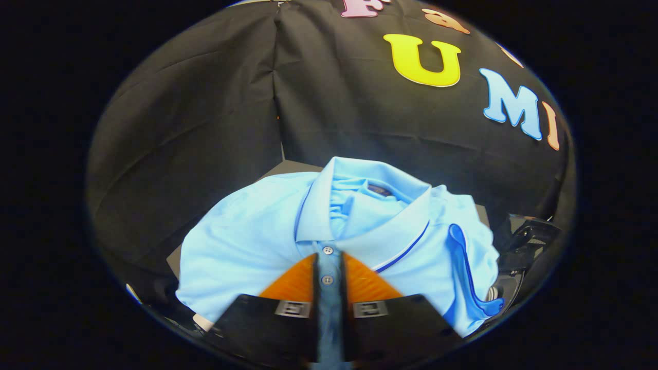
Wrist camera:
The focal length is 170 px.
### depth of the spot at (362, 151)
Maybe 68.7 cm.

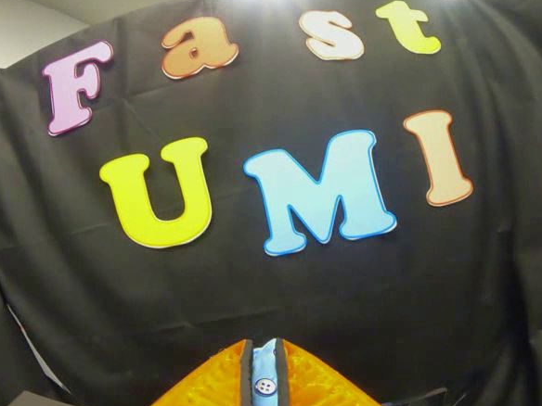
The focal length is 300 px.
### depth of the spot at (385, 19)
Maybe 77.1 cm.

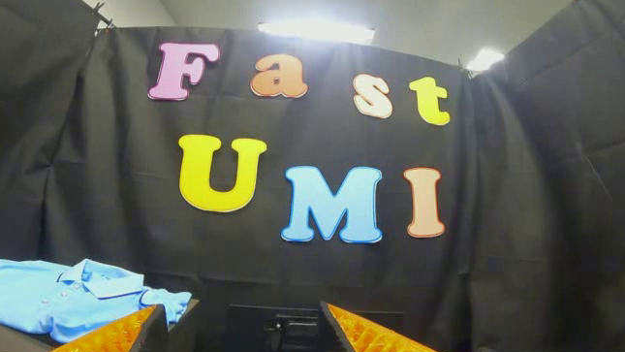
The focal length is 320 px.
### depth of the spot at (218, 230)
Maybe 105.7 cm.

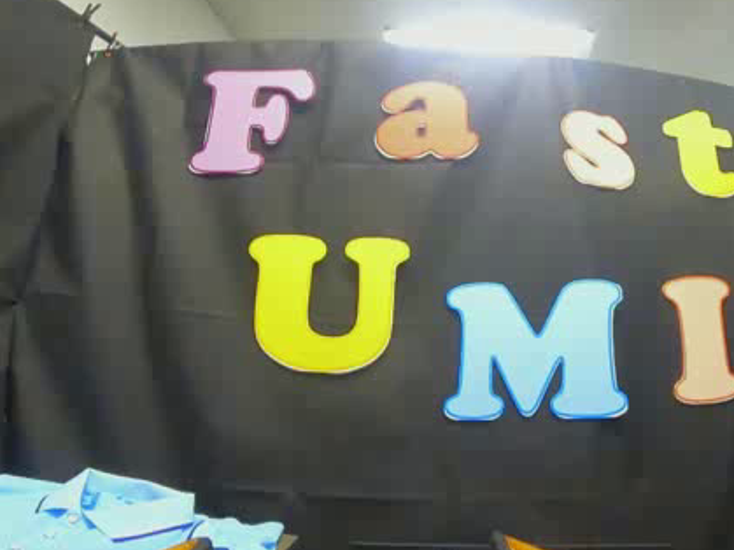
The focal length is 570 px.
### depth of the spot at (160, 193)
Maybe 115.7 cm.

